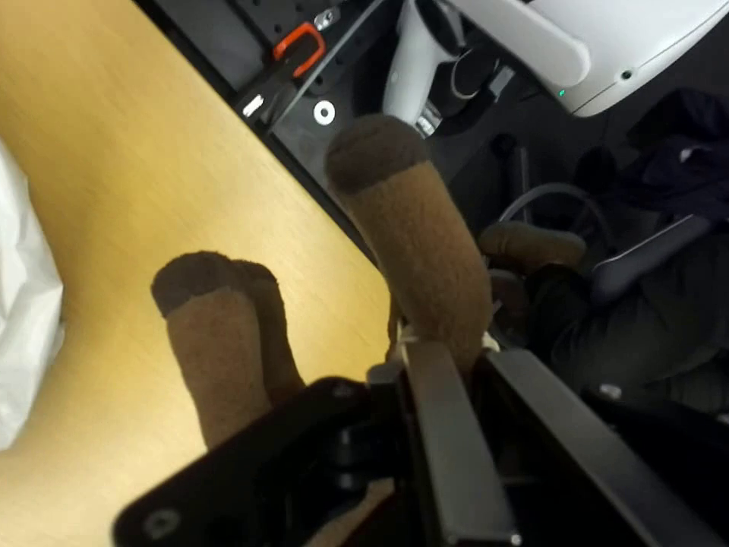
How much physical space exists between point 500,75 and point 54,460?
1.611ft

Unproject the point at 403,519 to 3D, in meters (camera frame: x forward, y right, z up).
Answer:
(0.085, 0.006, -0.037)

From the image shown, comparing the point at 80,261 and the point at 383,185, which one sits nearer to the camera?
the point at 383,185

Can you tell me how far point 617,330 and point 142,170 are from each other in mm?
859

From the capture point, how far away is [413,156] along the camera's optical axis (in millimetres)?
131

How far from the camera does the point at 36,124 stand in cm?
32.3

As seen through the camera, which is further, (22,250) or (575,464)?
(22,250)

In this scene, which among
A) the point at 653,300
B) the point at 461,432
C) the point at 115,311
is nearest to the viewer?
the point at 461,432

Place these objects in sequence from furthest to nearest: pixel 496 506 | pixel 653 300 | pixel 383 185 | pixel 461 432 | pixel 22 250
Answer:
pixel 653 300, pixel 22 250, pixel 383 185, pixel 461 432, pixel 496 506

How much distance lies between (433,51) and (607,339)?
0.710 m

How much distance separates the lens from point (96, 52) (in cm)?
33.1

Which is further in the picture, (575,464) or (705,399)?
(705,399)

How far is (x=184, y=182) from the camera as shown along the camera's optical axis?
36.9 cm

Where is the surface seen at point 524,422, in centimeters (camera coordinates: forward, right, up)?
(11.1, 3.1, -2.9)

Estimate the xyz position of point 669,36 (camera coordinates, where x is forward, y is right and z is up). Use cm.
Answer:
(33.7, 17.8, 13.9)

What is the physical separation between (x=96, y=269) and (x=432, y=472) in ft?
1.074

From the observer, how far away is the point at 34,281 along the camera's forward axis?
0.941 feet

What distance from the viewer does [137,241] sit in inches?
14.27

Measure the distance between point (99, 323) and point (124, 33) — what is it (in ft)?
0.607

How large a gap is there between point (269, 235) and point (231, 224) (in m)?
0.029

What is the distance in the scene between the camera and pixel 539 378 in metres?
0.122

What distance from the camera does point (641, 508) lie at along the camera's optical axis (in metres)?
0.077

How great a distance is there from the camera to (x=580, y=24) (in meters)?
0.334
